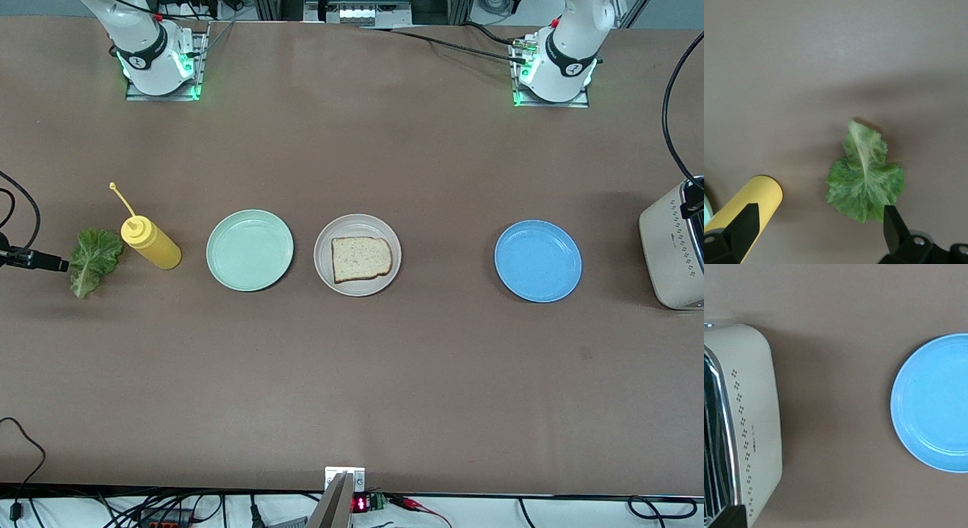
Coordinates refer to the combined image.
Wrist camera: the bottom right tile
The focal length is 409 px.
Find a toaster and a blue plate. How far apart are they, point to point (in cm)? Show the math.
Toaster: at (751, 405), depth: about 45.8 cm
Blue plate: at (962, 403), depth: about 57.6 cm
Gap across the image: about 25.6 cm
Depth gap = 57.6 - 45.8 = 11.8 cm
Straight-line distance = sqrt(gap across the image^2 + depth gap^2) = sqrt(25.6^2 + 11.8^2) = 28.2 cm
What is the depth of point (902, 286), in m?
0.56
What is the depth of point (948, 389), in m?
0.57
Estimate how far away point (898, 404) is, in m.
0.56
